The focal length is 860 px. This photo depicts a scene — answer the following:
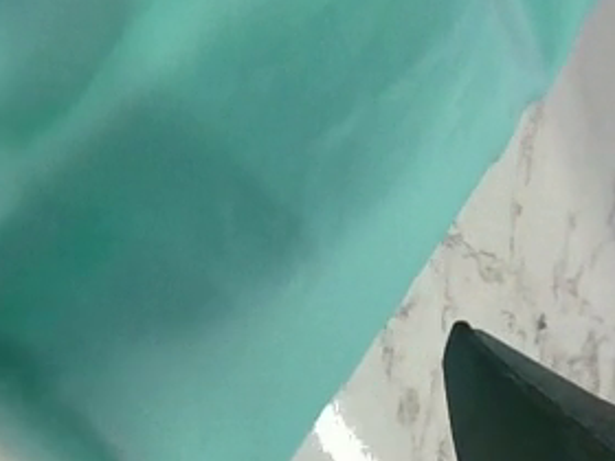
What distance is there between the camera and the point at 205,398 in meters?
0.164

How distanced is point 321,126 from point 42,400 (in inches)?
3.00

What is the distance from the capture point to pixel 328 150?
0.575 ft

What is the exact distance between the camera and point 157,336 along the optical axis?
0.520 feet

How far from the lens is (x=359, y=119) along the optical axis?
0.180m

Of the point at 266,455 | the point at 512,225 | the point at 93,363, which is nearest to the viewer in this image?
the point at 93,363

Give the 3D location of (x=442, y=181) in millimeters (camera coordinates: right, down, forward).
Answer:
(30, -11, 201)

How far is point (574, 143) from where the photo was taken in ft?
1.232

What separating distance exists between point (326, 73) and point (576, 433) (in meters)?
0.097

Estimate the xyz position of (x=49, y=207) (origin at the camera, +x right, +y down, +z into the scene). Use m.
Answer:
(-0.047, -0.004, 0.153)

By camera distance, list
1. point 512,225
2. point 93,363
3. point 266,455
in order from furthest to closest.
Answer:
point 512,225 → point 266,455 → point 93,363

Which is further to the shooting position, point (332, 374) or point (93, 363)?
point (332, 374)

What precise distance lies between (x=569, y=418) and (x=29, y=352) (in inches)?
3.70

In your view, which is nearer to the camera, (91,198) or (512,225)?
(91,198)

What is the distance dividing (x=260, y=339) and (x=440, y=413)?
154 millimetres

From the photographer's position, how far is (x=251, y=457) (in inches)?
6.81

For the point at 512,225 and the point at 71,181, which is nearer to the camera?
the point at 71,181

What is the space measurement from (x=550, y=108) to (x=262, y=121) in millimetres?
217

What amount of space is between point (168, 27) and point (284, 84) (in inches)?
1.04

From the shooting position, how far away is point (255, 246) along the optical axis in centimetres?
16.7

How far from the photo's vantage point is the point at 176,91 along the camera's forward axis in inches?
6.31

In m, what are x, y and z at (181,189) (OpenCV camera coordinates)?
(-0.024, -0.008, 0.161)

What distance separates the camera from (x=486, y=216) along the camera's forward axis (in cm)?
32.2
